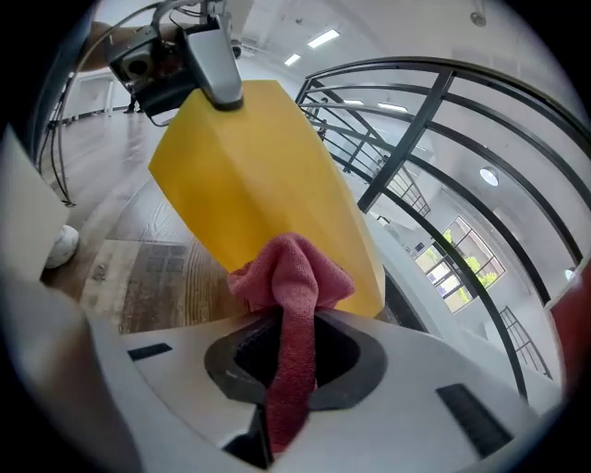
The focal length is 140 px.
Where in the image can you see the cloth? Write 'missing' for anything that's not in the picture.
Answer:
(290, 276)
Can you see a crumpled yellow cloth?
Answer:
No.
